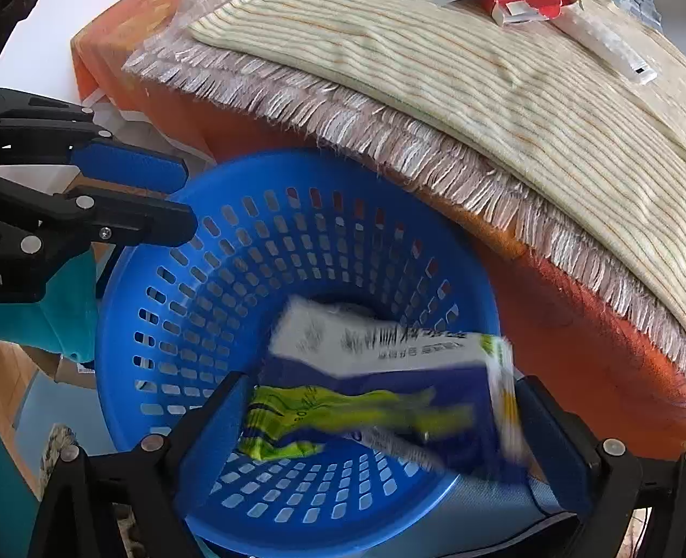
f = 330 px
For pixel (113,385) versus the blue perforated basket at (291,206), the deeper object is the blue perforated basket at (291,206).
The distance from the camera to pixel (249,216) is 26 cm.
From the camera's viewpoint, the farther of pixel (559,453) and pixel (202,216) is pixel (202,216).
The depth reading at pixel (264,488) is 21 cm.
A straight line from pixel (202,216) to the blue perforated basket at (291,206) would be 7 cm long.
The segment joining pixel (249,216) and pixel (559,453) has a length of 26 cm.
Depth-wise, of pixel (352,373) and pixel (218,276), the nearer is pixel (352,373).
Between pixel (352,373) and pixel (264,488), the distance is 17 cm.
